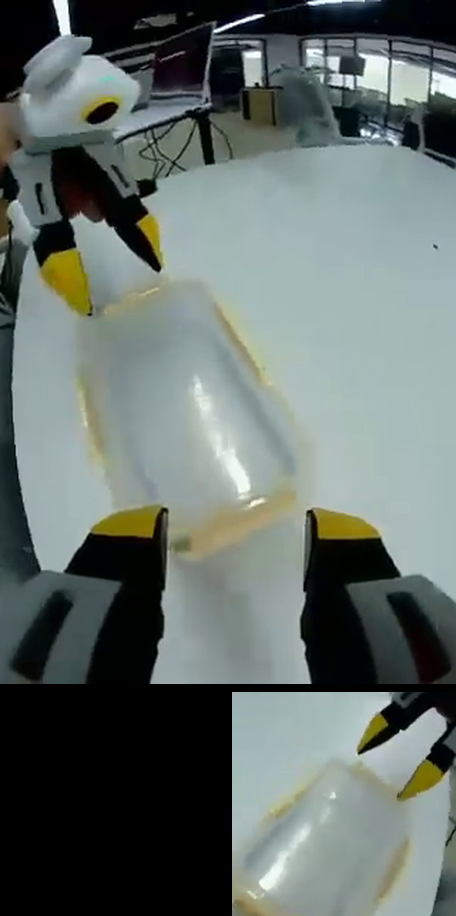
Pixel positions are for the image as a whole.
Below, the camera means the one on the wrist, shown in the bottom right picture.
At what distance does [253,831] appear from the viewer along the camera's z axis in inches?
8.85

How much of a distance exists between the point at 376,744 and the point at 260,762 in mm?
148

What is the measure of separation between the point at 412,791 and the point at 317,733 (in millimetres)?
222

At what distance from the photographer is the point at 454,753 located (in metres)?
0.202

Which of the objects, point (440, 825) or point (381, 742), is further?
point (440, 825)

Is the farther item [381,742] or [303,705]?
[303,705]

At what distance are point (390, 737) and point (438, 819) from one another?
237 mm

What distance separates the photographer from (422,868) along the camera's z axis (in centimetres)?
32.2

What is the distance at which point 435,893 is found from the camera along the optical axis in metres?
0.309

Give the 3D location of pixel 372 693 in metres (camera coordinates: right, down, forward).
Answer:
(0.102, -0.329, 0.645)

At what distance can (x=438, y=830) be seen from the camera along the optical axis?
39.8 centimetres

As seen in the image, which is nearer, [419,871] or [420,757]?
[419,871]

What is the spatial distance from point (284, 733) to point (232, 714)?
0.090 meters

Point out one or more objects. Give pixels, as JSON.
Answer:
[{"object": "clear plastic container", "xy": [315, 860]}]

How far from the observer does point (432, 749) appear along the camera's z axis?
21.0cm

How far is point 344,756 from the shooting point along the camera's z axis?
0.375 metres

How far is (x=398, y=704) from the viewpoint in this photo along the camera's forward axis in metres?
0.229

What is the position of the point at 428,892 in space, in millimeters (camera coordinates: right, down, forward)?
(127, 120, 302)
